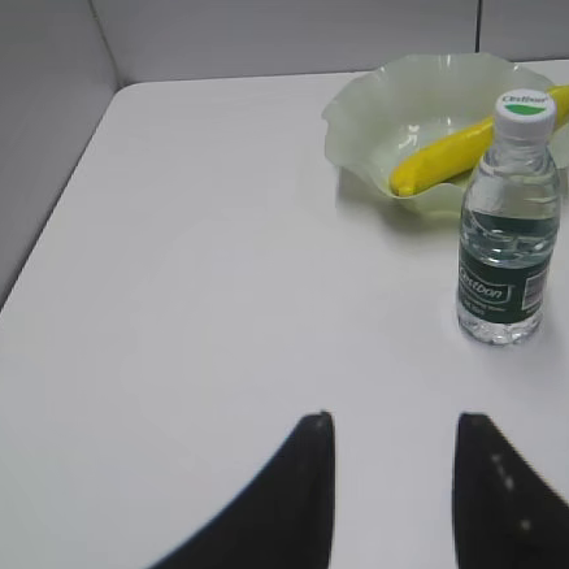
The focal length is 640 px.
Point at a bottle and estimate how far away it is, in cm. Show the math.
Position in the image: (512, 198)
Opposite edges: (461, 212), (557, 220)
Apparent size = sqrt((557 - 461)**2 + (220 - 212)**2) = 96 px
True size ~ 5.4 cm
Depth = focal length * true size / apparent size = 640 * 5.4 / 96 = 36.0 cm
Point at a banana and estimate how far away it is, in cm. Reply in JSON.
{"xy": [457, 152], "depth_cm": 53.8}
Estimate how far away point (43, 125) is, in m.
0.557
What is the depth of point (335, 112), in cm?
56.4
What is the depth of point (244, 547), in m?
0.075
